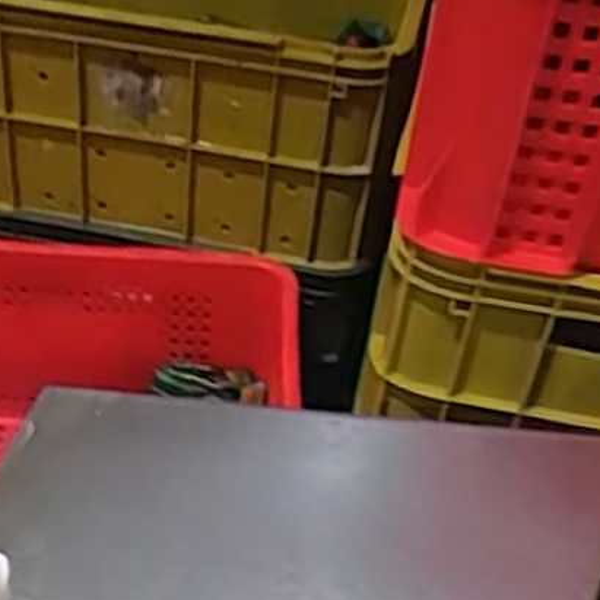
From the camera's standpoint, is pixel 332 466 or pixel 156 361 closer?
pixel 332 466

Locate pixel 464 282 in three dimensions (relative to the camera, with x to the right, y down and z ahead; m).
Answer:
(0.112, -0.011, 0.748)

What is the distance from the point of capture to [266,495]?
65.3cm

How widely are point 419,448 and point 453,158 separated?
20.7cm

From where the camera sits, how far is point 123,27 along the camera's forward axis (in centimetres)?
103.7

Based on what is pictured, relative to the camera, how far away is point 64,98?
3.538ft

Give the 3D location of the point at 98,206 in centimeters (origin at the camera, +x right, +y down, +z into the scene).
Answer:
(-21.9, -10.1, 114.1)

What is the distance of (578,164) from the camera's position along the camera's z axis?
699 millimetres

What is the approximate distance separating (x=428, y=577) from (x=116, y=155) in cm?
64.9

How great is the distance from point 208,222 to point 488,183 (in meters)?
0.459

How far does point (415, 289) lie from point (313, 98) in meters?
0.325

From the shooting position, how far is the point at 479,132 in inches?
28.46

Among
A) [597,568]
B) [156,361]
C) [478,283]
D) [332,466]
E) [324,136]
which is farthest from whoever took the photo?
[156,361]

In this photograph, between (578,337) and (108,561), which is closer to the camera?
(108,561)

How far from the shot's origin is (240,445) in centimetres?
69.2

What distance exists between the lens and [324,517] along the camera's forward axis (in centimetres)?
63.2

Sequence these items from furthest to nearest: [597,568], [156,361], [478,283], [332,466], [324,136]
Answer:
[156,361] > [324,136] > [478,283] > [332,466] > [597,568]

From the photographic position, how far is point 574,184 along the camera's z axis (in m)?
0.708

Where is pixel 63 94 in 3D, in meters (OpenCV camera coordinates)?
(-0.240, -0.208, 1.076)

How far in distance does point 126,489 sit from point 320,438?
5.19 inches

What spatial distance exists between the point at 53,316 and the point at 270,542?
23.88 inches

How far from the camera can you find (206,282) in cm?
113.1

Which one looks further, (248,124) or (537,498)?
(248,124)
